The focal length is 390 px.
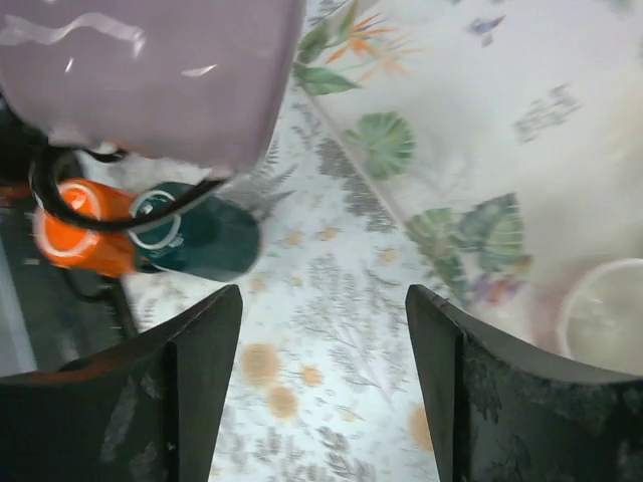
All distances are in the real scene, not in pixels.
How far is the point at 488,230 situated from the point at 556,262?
5.9 centimetres

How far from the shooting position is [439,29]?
15.00 inches

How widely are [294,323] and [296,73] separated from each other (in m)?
0.261

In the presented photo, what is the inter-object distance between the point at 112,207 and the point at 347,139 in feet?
0.765

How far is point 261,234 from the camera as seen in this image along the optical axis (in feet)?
1.320

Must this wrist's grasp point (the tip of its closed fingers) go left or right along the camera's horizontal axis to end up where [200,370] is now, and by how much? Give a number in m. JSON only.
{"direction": "left", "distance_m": 0.031}

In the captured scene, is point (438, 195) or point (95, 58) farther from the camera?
point (438, 195)

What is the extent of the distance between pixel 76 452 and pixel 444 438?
0.085 meters

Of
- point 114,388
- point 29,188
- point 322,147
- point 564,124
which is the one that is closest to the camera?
point 114,388

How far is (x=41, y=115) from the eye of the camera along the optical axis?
13.5 cm

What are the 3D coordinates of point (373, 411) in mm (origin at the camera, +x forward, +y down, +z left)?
(350, 148, -43)

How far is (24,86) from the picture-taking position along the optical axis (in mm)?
128

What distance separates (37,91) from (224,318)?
0.097 metres

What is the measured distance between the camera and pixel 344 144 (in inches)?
15.30

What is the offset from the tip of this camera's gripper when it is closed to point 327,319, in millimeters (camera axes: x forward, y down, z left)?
(223, 51, -3)

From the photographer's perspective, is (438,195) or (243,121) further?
(438,195)

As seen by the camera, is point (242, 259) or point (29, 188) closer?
point (242, 259)

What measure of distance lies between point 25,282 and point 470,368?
552mm

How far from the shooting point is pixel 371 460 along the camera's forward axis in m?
0.343

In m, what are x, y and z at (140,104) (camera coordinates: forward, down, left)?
(0.130, -0.047, 0.061)

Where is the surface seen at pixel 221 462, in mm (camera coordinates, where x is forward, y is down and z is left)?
(378, 211, 101)

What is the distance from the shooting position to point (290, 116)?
415 mm

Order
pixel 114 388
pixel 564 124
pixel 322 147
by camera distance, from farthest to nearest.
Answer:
pixel 322 147
pixel 564 124
pixel 114 388

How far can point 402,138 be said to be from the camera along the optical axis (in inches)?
14.72

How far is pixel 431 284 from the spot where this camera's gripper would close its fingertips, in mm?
226

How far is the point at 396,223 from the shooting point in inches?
14.52

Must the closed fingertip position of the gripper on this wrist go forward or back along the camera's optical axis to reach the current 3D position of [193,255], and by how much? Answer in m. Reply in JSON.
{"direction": "forward", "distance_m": 0.166}
